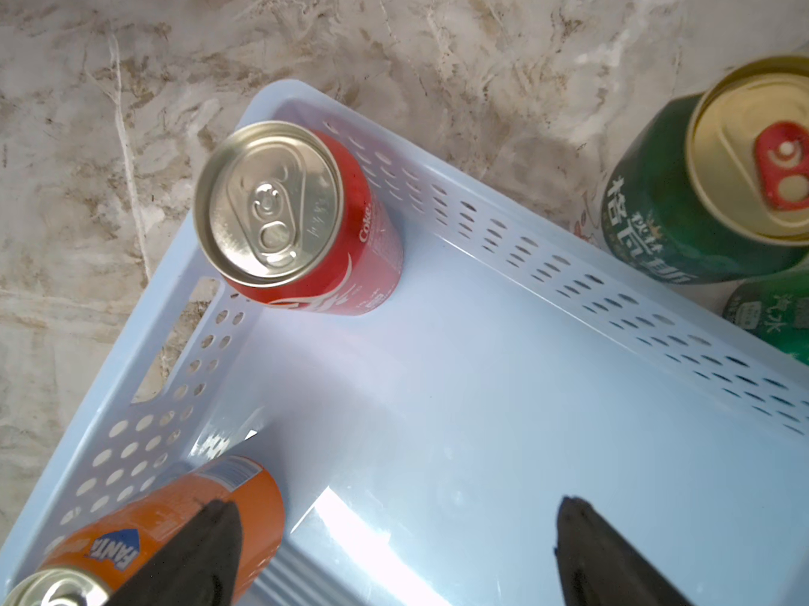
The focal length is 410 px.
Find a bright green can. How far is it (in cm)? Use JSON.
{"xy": [761, 165], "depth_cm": 11.9}
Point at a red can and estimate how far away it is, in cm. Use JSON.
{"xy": [300, 243], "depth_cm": 13.6}
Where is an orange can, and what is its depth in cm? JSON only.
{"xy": [108, 550], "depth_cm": 14.4}
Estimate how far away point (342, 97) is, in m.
0.263
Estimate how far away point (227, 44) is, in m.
0.279
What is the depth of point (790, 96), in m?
0.121
